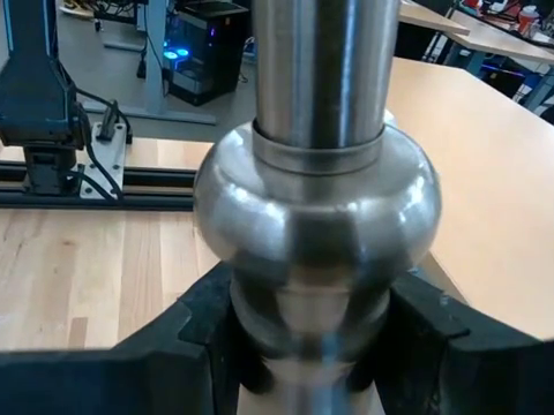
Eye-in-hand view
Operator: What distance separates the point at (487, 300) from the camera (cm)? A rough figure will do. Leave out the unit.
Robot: 43
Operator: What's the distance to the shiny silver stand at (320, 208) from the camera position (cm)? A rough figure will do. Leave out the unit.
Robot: 6
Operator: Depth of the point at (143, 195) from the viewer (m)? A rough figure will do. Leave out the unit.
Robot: 0.50
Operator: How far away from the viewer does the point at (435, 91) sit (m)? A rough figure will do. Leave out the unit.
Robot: 0.98
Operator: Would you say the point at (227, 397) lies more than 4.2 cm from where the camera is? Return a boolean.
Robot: True
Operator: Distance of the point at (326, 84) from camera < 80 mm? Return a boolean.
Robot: True
